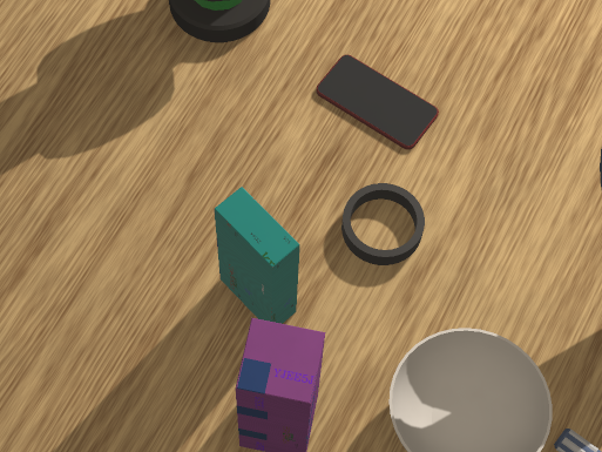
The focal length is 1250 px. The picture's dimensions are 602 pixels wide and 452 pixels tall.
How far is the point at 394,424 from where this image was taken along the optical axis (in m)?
1.302

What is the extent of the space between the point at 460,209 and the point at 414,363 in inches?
8.44

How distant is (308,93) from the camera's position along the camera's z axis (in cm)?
153.6

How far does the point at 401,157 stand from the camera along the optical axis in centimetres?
150.1

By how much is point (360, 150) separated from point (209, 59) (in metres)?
0.225

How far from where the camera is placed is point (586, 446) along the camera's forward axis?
52.37 inches

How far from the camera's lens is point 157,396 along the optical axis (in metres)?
1.368

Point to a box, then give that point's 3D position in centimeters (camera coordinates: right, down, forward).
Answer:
[257,257], at (-4.3, 3.2, 125.3)

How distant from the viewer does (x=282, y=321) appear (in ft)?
4.589

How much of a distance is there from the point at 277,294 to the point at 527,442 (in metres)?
0.304

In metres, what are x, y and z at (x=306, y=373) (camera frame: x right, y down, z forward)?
(0.005, 0.138, 1.171)

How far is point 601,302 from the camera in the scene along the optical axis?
142.9cm

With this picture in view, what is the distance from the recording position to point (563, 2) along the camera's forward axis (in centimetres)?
160.1

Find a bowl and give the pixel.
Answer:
(471, 406)

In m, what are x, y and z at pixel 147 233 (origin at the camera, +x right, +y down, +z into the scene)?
(-0.179, 0.008, 1.451)
